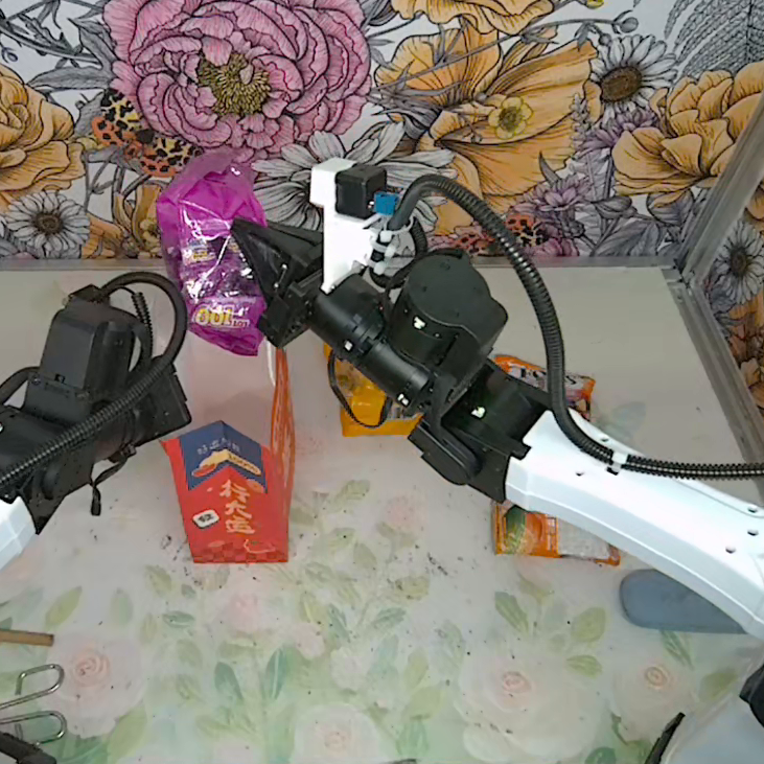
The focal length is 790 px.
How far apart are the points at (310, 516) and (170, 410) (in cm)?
34.8
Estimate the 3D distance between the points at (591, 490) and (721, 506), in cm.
7.5
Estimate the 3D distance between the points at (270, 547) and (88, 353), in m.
0.430
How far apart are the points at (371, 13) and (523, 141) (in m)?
0.292
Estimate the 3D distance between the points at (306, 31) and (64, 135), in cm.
36.4
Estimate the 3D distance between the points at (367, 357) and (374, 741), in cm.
45.5
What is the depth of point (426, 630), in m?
0.879
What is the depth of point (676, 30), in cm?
98.8
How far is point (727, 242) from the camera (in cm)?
120.1
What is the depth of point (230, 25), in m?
0.981
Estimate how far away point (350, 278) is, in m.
0.602
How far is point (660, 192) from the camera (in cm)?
118.2
